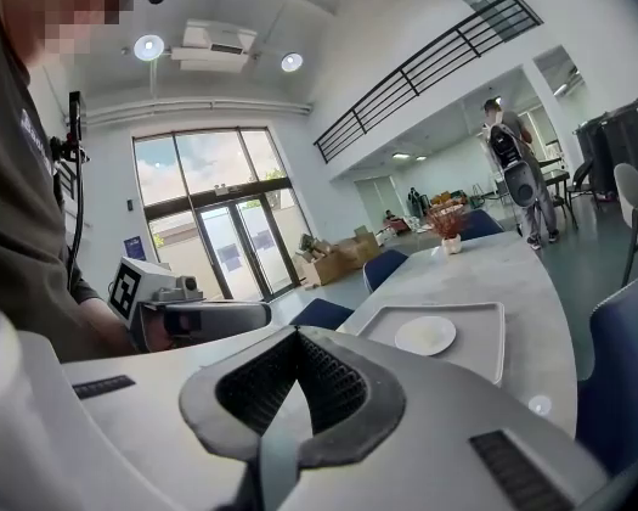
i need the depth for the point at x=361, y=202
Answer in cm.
594.5 cm
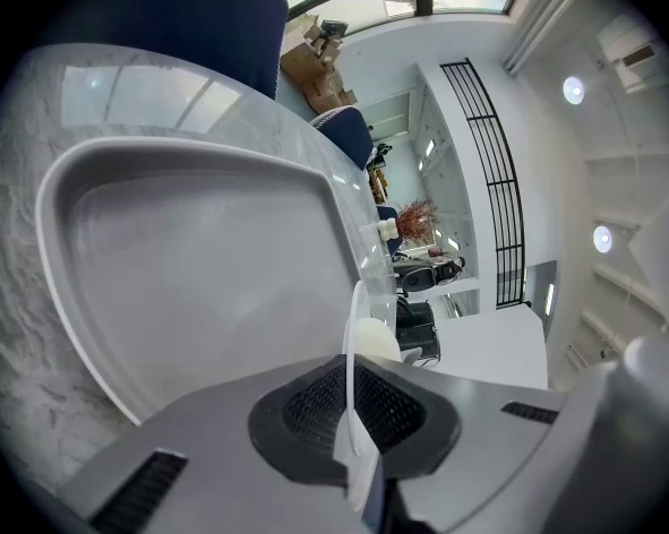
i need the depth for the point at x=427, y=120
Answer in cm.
345.6 cm
